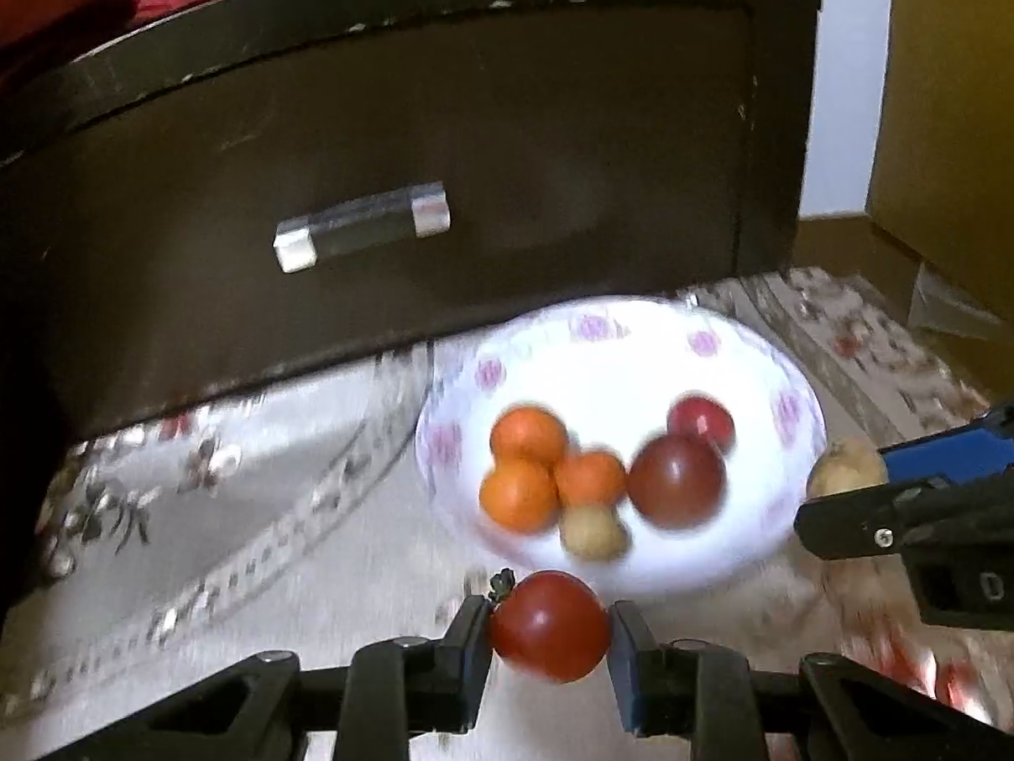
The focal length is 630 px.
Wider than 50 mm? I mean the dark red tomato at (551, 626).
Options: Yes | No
No

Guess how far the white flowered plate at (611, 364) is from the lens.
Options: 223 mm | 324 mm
324 mm

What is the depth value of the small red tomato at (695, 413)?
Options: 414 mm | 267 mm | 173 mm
267 mm

